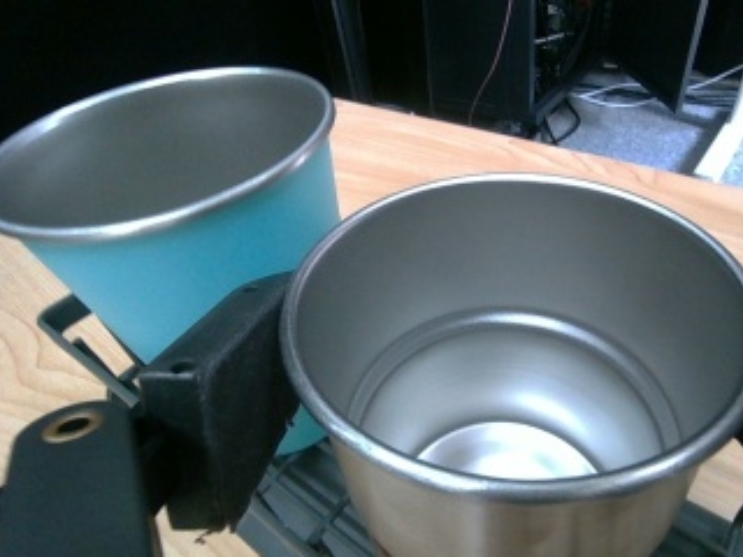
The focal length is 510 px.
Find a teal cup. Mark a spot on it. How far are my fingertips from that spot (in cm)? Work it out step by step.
Where the fingertips would meet: pixel (489, 317), depth ≈ 11.2 cm
Teal cup: pixel (161, 191), depth ≈ 16.5 cm
Ahead = object depth - fingertip depth = 16.5 - 11.2 = 5.3 cm
Right of the fingertips ≈ -10.4 cm
Down from the fingertips ≈ -3.7 cm
Total distance = √(ahead² + right² + down²) = √(5.3² + (-10.4)² + (-3.7)²) = 12.2 cm
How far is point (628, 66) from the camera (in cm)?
176.8
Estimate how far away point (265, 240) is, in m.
0.118
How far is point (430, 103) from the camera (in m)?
1.536
